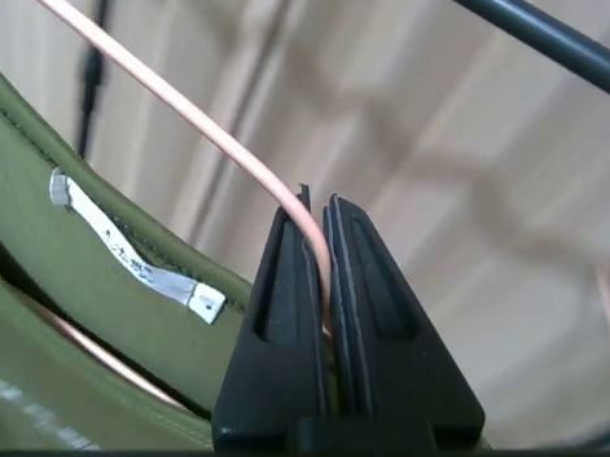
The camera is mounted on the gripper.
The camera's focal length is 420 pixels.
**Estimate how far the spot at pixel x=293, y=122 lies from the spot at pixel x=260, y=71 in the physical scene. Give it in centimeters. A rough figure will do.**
About 8cm

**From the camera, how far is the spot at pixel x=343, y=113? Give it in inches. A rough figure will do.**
About 23in

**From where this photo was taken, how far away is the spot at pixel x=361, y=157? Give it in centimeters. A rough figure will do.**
About 61cm

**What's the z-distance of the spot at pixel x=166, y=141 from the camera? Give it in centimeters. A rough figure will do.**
About 77cm

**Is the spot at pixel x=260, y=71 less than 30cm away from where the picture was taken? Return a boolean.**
False

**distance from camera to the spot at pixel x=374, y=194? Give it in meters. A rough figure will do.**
About 0.63m

